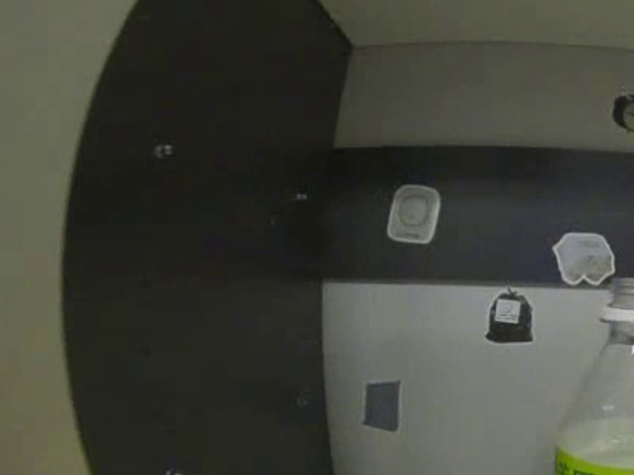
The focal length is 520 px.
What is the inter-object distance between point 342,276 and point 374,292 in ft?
0.096

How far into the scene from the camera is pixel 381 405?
1.222 feet

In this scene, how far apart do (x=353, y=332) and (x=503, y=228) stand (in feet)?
0.467

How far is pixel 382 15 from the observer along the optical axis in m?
0.372

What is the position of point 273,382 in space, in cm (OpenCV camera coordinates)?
(-3.2, 9.9, 31.9)

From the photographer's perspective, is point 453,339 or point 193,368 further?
point 453,339

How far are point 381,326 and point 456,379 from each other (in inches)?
2.83

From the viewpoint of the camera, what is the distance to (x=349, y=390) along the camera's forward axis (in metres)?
0.383

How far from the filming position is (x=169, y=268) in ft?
0.758

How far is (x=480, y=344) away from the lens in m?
0.349

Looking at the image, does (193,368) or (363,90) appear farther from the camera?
(363,90)

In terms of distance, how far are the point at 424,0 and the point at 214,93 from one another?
0.606ft

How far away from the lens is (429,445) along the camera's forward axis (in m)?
0.355

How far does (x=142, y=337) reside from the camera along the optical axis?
20.9 centimetres

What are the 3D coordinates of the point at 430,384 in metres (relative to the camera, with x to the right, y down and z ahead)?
(0.081, 0.123, 0.359)

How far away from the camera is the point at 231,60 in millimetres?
264

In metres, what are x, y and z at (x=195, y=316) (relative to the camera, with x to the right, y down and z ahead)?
(-0.062, 0.039, 0.248)

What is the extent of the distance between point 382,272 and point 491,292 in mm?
84

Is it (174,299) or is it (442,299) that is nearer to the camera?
(174,299)

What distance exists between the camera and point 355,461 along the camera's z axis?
0.377m

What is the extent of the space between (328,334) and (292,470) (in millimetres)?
120
